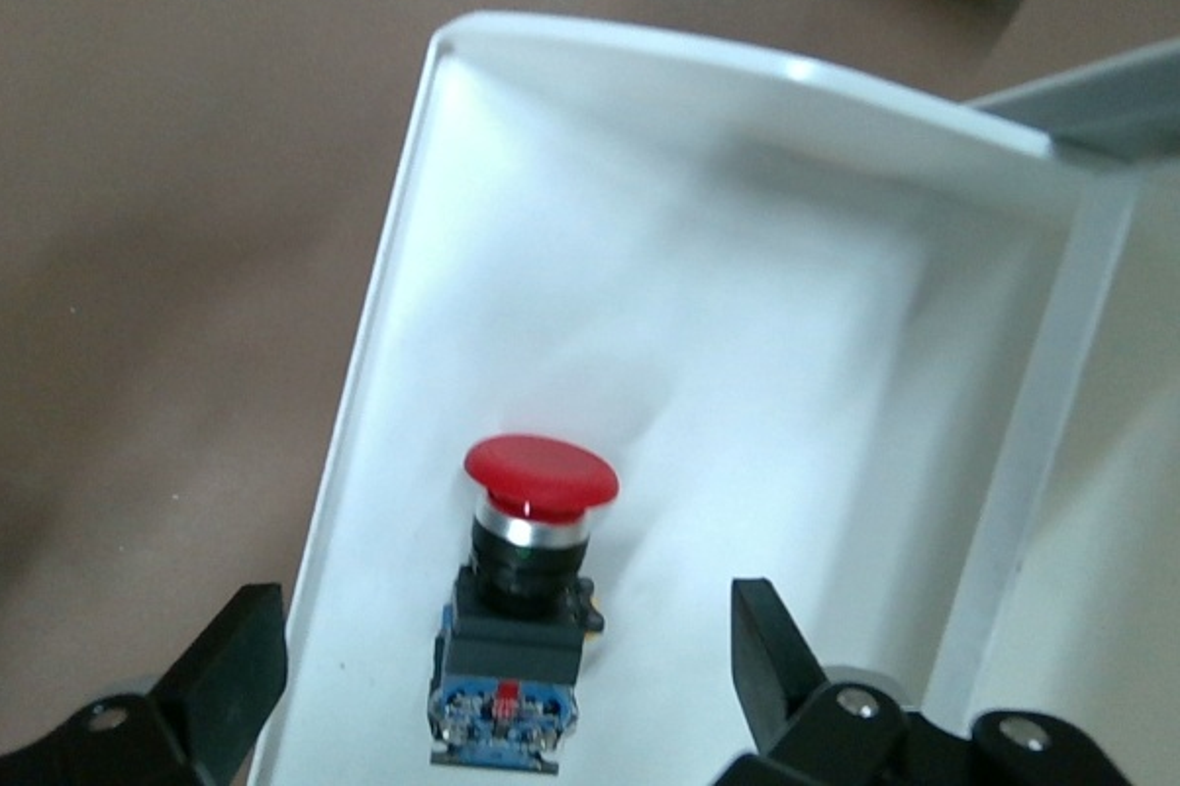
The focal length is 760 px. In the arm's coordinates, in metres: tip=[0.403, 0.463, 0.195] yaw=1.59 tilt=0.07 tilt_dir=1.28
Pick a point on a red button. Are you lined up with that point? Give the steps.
Red button: at (545, 481)
Where the gripper would land: (506, 557)
Error right in the image ≈ 0.010 m
Error up in the image ≈ 0.019 m
Image right, in the arm's axes = (cos(yaw), sin(yaw)) = (cos(1.59), sin(1.59)) = (-0.019, 1.000)
Image up, in the arm's axes = (-sin(yaw), cos(yaw)) = (-1.000, -0.019)
Move = error right × image right + error up × image up = 0.010 × (-0.019, 1.000) + 0.019 × (-1.000, -0.019) = (-0.019, 0.010) m
Goal = tip + move = (0.403, 0.463) + (-0.019, 0.010) = (0.384, 0.473) m
Length of the move = √((-0.019)² + 0.010²) = 0.021 m
Lined up (within 0.02 m)? 0.021 ≥ 0.02, so no
